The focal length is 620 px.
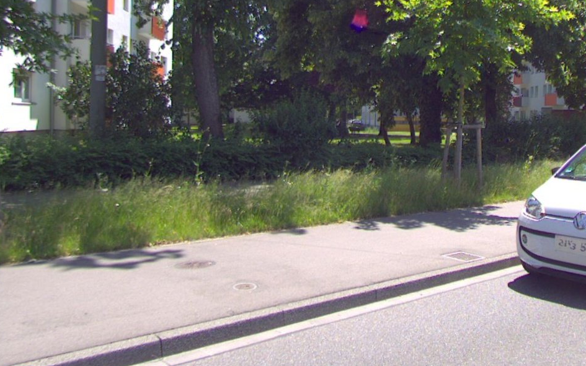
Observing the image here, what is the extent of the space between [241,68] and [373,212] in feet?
208

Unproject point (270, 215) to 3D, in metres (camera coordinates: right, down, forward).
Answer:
(-0.28, 0.39, 7.92)

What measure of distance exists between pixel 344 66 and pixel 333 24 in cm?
137

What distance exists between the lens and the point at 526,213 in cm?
597

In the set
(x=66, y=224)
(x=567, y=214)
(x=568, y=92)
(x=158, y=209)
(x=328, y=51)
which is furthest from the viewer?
(x=568, y=92)

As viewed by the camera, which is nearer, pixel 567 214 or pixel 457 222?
pixel 567 214

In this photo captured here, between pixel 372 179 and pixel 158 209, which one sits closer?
pixel 158 209

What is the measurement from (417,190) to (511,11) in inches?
139

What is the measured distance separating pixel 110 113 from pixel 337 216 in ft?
22.9

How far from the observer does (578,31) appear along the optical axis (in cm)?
1849

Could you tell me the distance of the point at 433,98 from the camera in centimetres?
2142

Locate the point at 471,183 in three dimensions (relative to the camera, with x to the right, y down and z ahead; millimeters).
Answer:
(3532, -3, 12044)

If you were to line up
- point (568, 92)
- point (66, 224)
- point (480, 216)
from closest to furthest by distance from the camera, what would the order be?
point (66, 224)
point (480, 216)
point (568, 92)

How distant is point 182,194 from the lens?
304 inches

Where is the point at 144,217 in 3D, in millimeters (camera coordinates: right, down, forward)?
(-1671, 368, 7130)

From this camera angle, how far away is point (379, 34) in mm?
20069

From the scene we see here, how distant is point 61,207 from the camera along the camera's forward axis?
23.5 ft

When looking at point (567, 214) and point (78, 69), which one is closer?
point (567, 214)

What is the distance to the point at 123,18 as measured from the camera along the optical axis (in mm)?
33644

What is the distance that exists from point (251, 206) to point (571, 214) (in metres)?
3.89

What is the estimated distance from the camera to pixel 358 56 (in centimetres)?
1704

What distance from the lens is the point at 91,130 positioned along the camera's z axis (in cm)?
1155

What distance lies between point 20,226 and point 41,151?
15.4 ft
